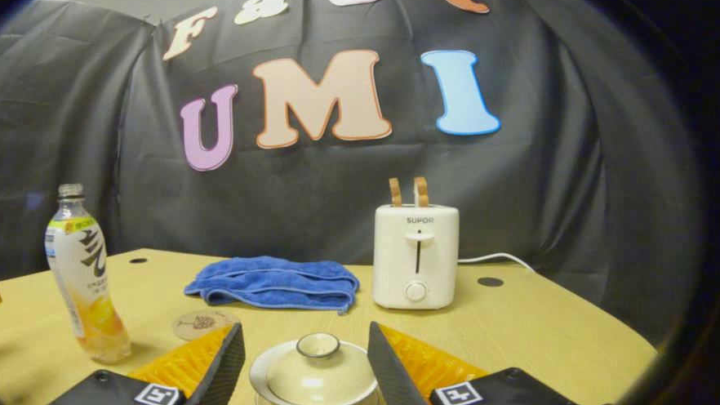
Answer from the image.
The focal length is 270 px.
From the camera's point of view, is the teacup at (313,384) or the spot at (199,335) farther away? The spot at (199,335) is the farther one.
